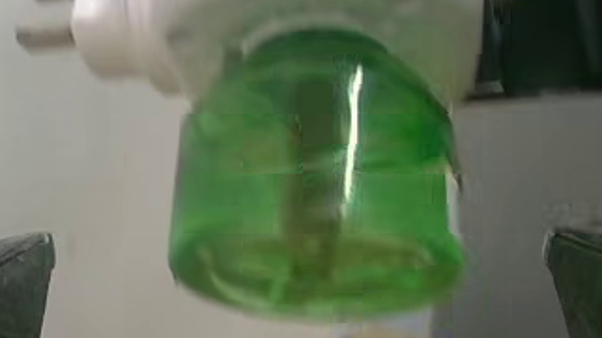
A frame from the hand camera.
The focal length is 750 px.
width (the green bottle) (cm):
3.6
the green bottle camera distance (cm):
9.0
